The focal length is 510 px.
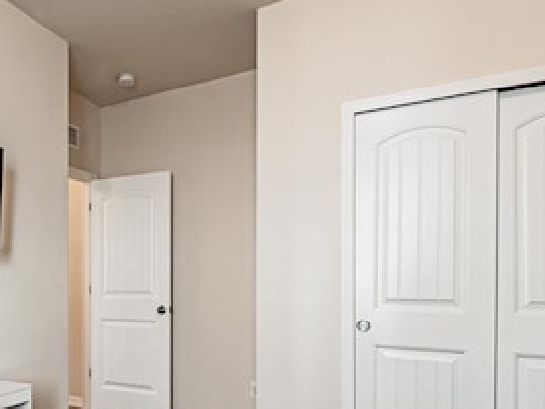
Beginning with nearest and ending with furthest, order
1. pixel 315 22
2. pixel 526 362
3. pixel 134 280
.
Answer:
1. pixel 526 362
2. pixel 315 22
3. pixel 134 280

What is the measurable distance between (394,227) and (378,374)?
0.77 meters

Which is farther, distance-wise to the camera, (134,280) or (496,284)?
(134,280)

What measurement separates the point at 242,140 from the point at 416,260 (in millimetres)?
1751

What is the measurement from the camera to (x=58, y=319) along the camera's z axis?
2967 mm

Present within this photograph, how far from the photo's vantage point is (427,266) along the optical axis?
2792mm

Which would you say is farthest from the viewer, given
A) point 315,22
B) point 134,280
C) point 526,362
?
point 134,280

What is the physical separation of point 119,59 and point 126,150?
0.94 meters

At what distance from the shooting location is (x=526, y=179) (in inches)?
108

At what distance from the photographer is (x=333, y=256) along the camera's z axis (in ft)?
9.51

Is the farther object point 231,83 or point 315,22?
point 231,83

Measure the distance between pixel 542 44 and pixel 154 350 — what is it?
302cm

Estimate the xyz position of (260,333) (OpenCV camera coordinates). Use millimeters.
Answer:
(-88, 761, 2974)

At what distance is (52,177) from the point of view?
3037mm

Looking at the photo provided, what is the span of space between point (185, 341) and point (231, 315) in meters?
0.45

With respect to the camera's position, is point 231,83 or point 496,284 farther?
point 231,83

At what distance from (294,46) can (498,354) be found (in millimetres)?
1901

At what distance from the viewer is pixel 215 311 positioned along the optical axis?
3975 millimetres

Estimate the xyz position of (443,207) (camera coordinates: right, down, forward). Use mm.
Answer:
(775, 43, 2812)

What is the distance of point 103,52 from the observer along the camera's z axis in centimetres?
349

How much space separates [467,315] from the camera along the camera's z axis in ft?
8.86

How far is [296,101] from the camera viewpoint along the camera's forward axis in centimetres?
307

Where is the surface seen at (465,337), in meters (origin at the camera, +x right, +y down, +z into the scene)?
(0.87, 0.66, 2.69)
